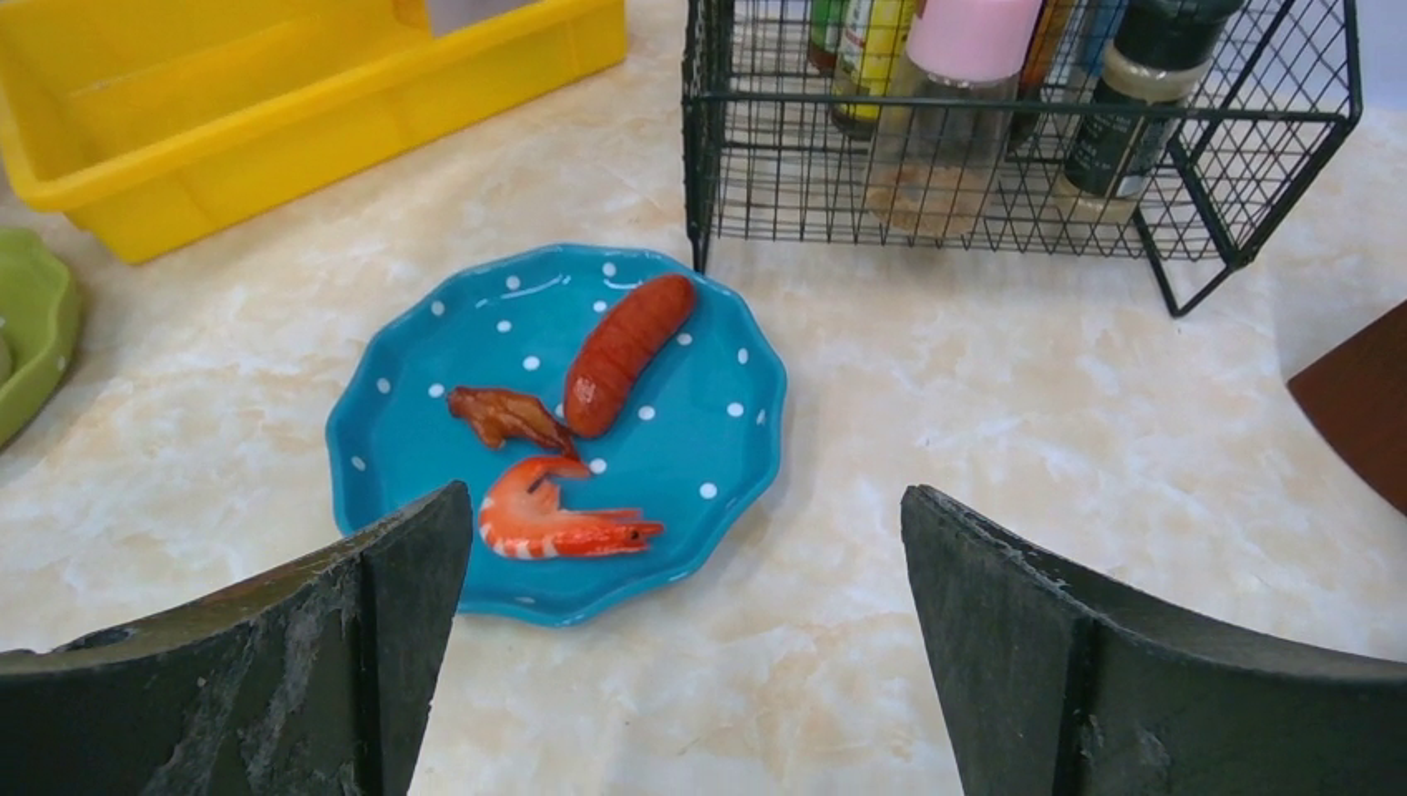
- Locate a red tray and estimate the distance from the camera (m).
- not in frame
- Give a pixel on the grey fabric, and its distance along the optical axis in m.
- grey fabric not found
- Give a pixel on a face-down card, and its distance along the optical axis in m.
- no face-down card visible
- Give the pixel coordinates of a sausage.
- (628, 352)
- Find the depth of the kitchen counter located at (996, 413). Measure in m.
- 0.331 meters
